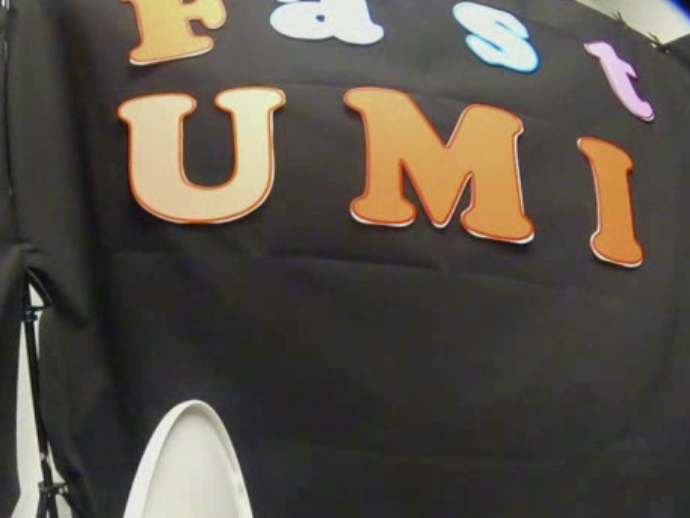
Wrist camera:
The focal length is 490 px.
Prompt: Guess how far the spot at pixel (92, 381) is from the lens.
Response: Around 41.0 inches

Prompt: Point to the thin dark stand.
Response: (47, 490)

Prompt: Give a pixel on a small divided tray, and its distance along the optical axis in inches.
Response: No small divided tray in view

